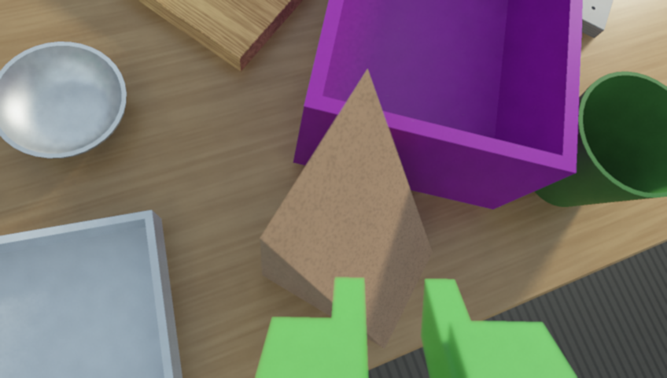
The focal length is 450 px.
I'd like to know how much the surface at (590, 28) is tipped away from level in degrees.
89 deg
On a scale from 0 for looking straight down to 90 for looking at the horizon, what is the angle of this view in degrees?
17 deg
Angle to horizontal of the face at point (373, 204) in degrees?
59 deg
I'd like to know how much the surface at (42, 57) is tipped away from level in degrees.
65 deg
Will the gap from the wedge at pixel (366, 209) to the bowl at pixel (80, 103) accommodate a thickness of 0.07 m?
yep
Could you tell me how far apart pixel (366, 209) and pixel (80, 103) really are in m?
0.24 m
